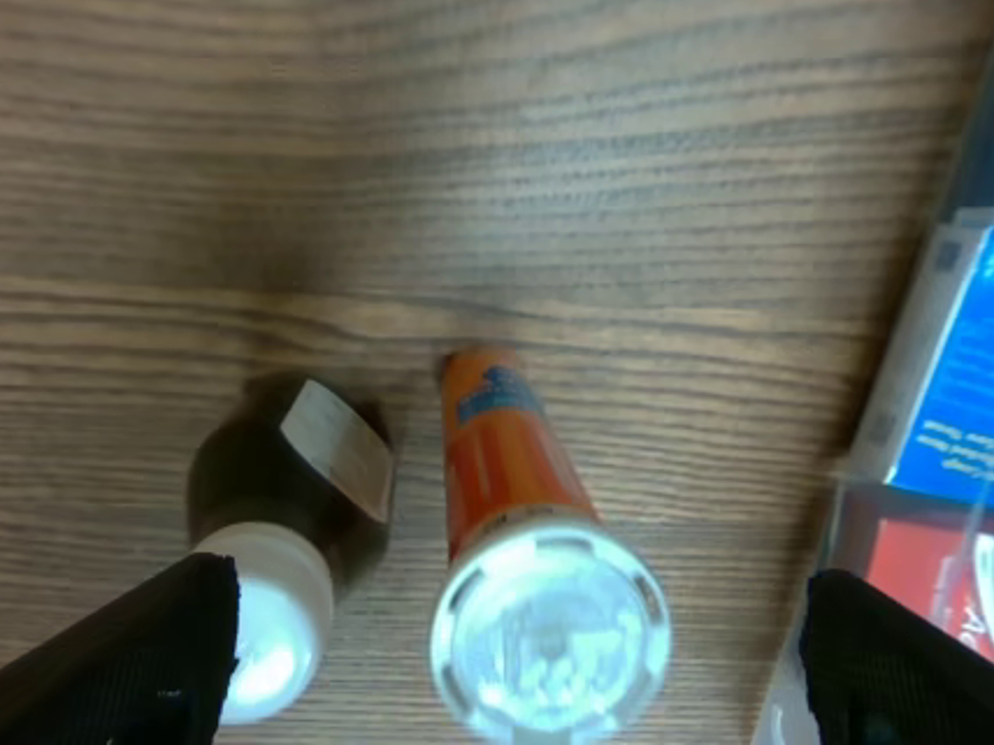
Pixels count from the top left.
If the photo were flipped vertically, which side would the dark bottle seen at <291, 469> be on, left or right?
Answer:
Left.
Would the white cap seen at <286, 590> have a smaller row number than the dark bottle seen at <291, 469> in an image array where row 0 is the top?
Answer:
No.
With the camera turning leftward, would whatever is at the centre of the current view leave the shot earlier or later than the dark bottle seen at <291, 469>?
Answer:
Earlier.
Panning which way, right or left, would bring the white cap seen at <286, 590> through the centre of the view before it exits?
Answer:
Left.
